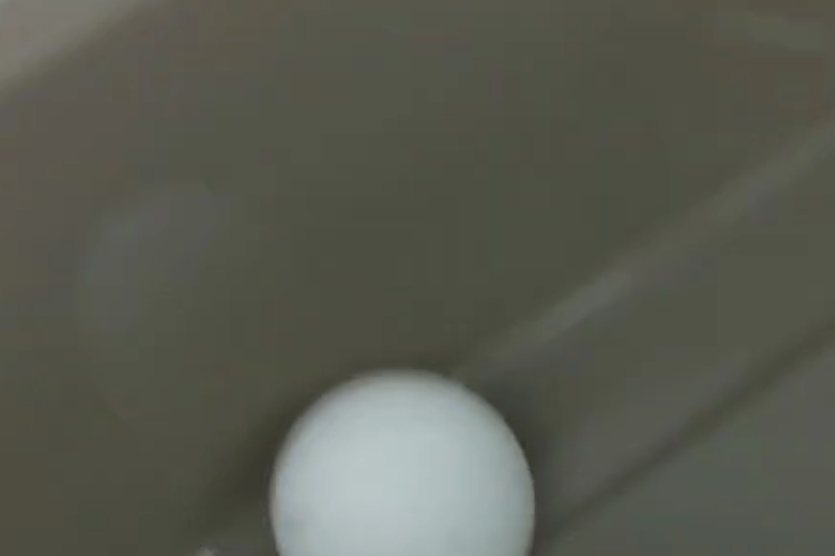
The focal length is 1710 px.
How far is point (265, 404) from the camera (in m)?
0.281
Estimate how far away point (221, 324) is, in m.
0.265
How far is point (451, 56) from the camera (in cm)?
25.8
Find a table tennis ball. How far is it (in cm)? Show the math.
Location: (404, 482)
Edge pixels: (272, 508), (533, 508)
Apparent size = 533 - 272 = 261 px
Actual size: about 4.0 cm
Distance from the camera = focal length * actual size / apparent size = 1710 * 4.0 / 261 = 26.2 cm
